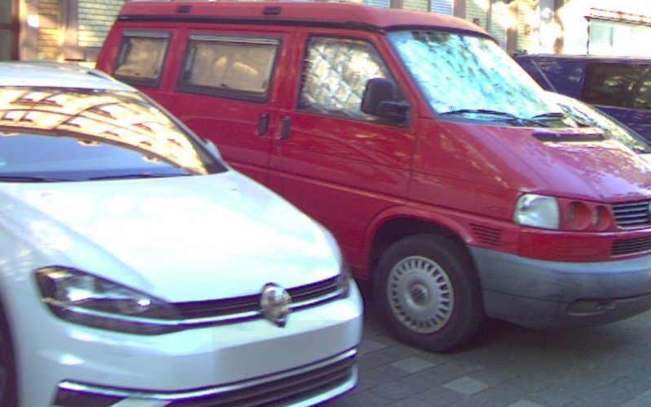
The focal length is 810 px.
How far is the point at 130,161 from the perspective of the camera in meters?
3.86

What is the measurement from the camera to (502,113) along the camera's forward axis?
487 centimetres

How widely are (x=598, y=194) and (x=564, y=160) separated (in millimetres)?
236

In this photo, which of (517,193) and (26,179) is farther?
(517,193)

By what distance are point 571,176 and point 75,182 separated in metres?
2.60

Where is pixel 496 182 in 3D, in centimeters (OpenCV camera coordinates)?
(89, -12, 458)

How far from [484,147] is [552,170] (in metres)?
0.34

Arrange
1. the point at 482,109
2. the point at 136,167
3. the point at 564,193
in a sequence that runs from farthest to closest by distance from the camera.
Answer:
the point at 482,109 > the point at 564,193 > the point at 136,167

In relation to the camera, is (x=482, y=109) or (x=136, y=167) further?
(x=482, y=109)

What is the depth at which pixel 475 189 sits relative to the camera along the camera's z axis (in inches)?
183

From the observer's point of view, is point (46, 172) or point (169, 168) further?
point (169, 168)

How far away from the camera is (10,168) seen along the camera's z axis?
345 cm

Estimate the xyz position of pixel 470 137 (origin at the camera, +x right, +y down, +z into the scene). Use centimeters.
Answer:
(77, -35, 466)

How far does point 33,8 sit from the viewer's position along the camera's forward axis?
10.4 metres

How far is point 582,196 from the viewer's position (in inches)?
179

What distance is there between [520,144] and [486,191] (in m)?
0.30

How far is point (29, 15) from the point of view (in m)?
10.4

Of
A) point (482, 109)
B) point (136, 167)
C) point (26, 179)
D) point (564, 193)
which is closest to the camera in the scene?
point (26, 179)

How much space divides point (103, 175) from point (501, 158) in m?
2.15

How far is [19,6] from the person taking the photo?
10.4 m

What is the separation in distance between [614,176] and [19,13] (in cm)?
836

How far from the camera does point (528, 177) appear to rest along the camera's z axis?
449cm

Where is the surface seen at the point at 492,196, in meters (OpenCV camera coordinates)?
(0.86, -0.05, 4.58)
